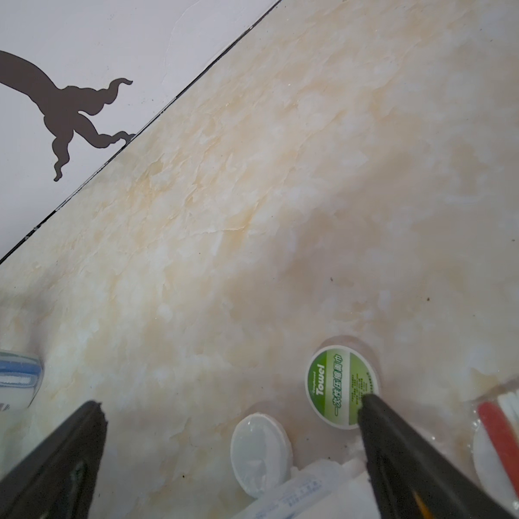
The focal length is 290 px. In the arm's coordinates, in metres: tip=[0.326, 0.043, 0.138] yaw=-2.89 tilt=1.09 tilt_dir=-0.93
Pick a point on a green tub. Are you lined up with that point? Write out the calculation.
Green tub: pixel (342, 386)
Where the gripper would land, going straight down: (348, 419)
Offset right in the image ≈ -0.001 m
Offset up in the image ≈ 0.018 m
Image right, in the arm's axes = (cos(yaw), sin(yaw)) = (cos(-2.89), sin(-2.89)) = (-0.969, -0.249)
Image up, in the arm's axes = (-sin(yaw), cos(yaw)) = (0.249, -0.969)
Move = offset right × image right + offset up × image up = -0.001 × (-0.969, -0.249) + 0.018 × (0.249, -0.969) = (0.005, -0.017) m
Goal = tip + move = (0.326, 0.043) + (0.005, -0.017) = (0.331, 0.026) m
Distance to move = √(0.005² + (-0.017)²) = 0.018 m
Lined up (within 0.02 m)? 0.018 < 0.02, so yes
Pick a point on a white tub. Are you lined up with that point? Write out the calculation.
White tub: pixel (259, 454)
Where the gripper would land, going straight down: (348, 419)
Offset right in the image ≈ -0.062 m
Offset up in the image ≈ -0.022 m
Image right, in the arm's axes = (cos(yaw), sin(yaw)) = (cos(-2.89), sin(-2.89)) = (-0.969, -0.249)
Image up, in the arm's axes = (-sin(yaw), cos(yaw)) = (0.249, -0.969)
Move = offset right × image right + offset up × image up = -0.062 × (-0.969, -0.249) + (-0.022) × (0.249, -0.969) = (0.055, 0.037) m
Goal = tip + move = (0.326, 0.043) + (0.055, 0.037) = (0.381, 0.080) m
Distance to move = √(0.055² + 0.037²) = 0.066 m
Lined up (within 0.02 m)? 0.066 ≥ 0.02, so no
